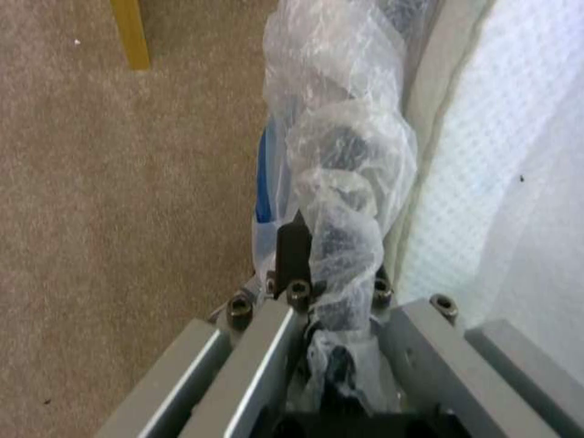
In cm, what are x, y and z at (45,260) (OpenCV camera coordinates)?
(-27.4, 3.3, 32.6)

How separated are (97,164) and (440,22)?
0.383m

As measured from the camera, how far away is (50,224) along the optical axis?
0.333 meters

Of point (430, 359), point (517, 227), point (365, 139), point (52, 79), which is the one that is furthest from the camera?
point (52, 79)

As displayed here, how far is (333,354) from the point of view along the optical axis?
0.090 metres

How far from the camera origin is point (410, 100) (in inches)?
4.30

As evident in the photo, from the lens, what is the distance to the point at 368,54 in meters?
0.104

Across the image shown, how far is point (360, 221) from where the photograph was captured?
9.9 cm

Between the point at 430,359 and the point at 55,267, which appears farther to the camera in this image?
the point at 55,267

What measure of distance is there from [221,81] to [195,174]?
0.107 meters

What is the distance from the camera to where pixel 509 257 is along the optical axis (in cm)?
13.9

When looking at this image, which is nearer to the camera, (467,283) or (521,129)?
(521,129)

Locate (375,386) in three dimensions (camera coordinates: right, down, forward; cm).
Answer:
(2.5, 3.7, 8.8)

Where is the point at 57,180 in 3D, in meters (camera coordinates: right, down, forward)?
(-0.272, -0.035, 0.342)

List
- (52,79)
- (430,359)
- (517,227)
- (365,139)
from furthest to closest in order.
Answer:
(52,79) → (517,227) → (365,139) → (430,359)

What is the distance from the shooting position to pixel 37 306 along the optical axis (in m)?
0.318

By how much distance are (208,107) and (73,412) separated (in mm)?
308

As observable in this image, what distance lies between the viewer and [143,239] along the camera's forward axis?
0.356 metres

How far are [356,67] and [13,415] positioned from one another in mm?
411

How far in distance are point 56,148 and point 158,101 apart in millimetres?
123

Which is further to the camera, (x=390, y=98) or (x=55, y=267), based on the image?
(x=55, y=267)

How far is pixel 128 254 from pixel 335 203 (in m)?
0.326

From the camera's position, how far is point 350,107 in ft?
0.329
